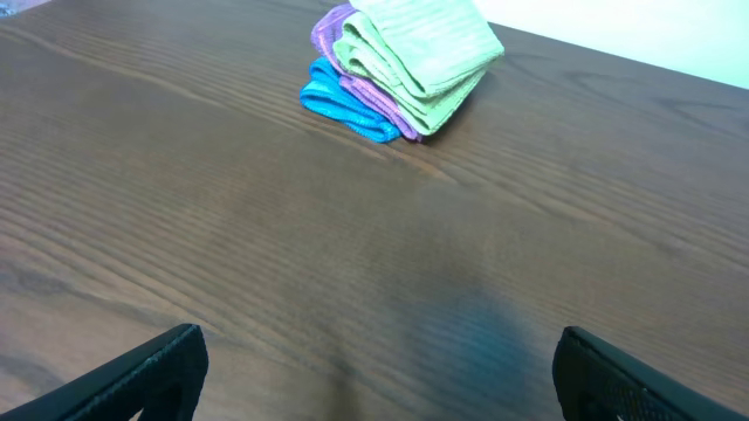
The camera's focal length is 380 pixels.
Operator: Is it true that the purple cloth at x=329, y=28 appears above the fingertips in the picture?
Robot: Yes.
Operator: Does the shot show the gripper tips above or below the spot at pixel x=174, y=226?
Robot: The gripper tips appear below the spot at pixel x=174, y=226 in the shot.
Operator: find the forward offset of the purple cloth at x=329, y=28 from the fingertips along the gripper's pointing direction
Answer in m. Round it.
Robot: 0.28 meters in the pointing direction.
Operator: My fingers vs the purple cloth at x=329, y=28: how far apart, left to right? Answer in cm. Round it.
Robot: Probably 4 centimeters to the left.
